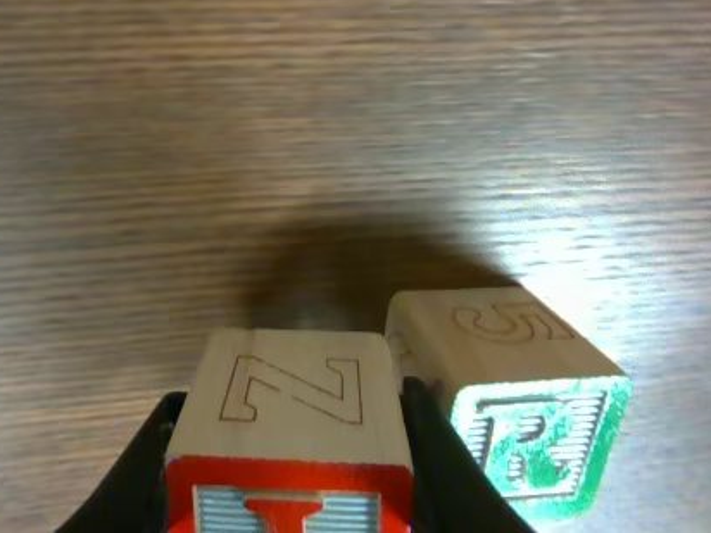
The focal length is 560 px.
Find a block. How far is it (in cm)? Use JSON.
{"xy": [289, 449], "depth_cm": 7.2}
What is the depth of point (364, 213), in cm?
10.5
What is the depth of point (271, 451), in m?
0.071
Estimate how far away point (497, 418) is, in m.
0.087
